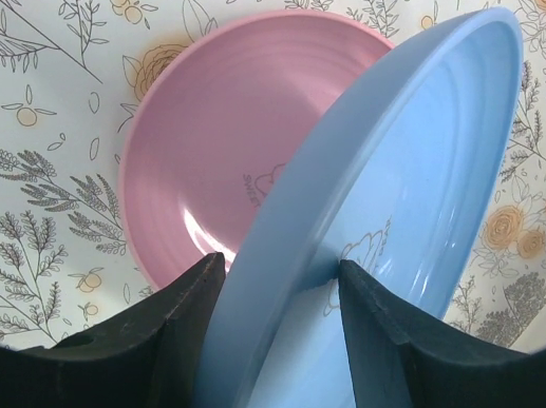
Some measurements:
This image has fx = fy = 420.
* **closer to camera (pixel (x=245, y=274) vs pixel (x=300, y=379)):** pixel (x=245, y=274)
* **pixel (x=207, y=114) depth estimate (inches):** 9
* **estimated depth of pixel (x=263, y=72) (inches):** 9
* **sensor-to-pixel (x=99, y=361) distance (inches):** 2
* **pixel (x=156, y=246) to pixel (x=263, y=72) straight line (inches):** 5
